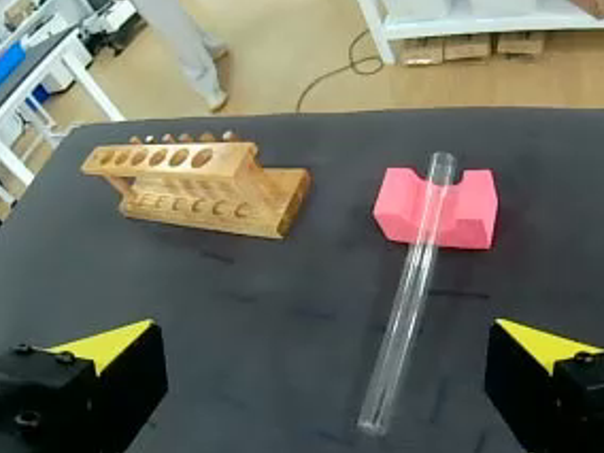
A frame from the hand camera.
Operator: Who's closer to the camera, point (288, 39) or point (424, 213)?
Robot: Point (424, 213) is nearer.
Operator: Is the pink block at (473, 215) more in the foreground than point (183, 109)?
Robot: yes
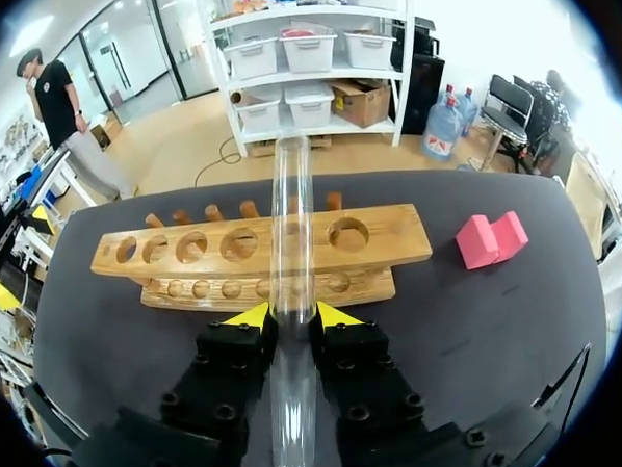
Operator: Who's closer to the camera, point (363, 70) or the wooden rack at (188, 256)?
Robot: The wooden rack at (188, 256) is nearer.
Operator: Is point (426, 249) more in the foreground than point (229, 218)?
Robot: yes
